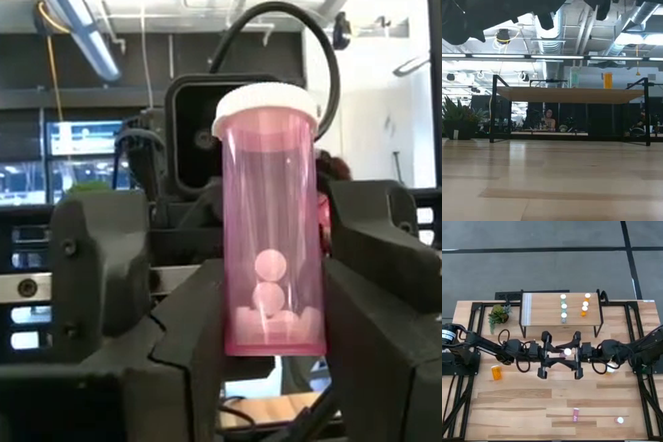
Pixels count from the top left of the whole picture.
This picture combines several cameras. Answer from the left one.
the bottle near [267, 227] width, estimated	0.02 m
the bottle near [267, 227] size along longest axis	0.06 m
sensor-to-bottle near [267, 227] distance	0.10 m
